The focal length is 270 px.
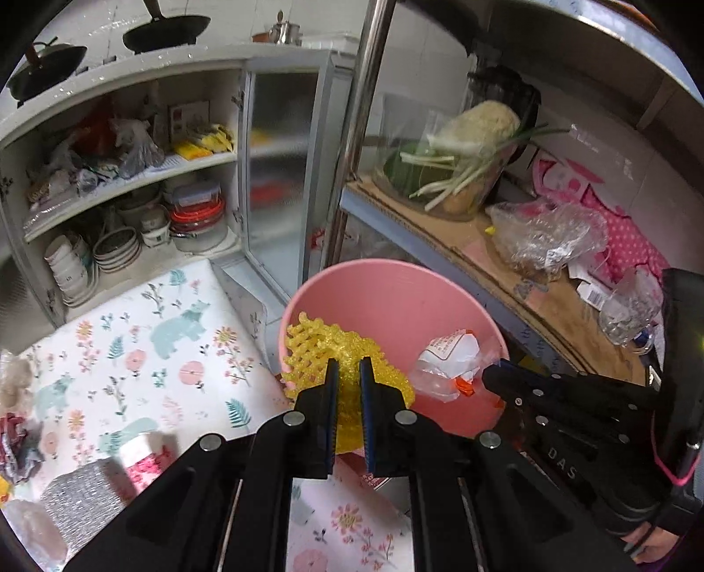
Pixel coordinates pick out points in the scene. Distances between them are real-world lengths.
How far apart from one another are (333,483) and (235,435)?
7.6 cm

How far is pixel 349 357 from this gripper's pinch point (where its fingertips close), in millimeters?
6

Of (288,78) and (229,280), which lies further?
(288,78)

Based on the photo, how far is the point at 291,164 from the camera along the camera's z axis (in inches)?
20.68

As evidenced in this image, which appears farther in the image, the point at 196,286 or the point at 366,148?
the point at 366,148

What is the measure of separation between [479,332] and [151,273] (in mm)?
985

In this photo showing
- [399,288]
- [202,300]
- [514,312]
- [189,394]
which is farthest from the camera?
[399,288]

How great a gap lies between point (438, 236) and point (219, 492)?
0.342 meters

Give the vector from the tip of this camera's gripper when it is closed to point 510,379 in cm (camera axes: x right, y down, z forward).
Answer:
(10.2, 1.6, 1.4)

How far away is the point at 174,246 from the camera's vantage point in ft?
2.808

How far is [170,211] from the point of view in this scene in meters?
0.784

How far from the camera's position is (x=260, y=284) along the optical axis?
0.894 m

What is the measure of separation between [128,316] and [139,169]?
27.47 inches

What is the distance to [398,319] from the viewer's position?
0.354 meters

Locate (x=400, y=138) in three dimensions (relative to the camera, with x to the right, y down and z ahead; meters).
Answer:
(0.072, -0.228, 0.332)

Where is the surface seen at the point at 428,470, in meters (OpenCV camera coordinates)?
(0.020, 0.043, 0.056)

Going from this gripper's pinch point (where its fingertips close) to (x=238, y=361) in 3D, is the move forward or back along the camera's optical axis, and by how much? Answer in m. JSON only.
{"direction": "forward", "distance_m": 0.067}

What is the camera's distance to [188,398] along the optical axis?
173mm

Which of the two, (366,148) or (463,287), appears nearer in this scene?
(463,287)

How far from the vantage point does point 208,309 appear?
225mm

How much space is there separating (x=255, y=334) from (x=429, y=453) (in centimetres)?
30.9

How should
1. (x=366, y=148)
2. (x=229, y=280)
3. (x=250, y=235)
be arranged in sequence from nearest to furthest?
(x=229, y=280), (x=366, y=148), (x=250, y=235)

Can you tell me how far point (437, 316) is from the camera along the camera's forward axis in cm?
32.7

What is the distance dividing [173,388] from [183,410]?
0.072 feet

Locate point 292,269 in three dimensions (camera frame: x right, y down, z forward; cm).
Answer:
(-15.1, -7.8, 70.6)

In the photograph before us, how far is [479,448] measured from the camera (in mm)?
62

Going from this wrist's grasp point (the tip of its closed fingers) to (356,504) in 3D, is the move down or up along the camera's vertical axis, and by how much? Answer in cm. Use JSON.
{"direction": "down", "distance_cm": 9.8}
